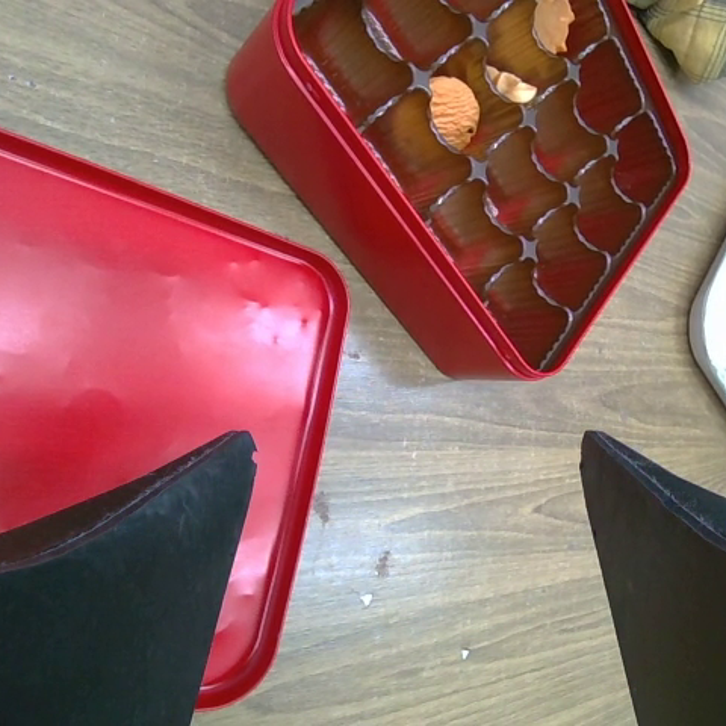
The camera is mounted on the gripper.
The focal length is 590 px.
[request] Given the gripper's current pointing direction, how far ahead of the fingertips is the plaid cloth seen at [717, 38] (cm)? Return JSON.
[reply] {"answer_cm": 34.1}
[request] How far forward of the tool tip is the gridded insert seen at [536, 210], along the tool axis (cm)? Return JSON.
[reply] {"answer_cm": 17.1}
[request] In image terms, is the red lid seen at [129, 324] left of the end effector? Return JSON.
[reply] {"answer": true}
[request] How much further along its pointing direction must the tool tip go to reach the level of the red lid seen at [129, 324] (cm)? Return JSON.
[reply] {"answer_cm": 7.2}
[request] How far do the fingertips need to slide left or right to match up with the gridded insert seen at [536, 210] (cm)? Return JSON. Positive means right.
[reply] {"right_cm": 5.6}
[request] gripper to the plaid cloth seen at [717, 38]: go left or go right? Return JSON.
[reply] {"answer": "right"}
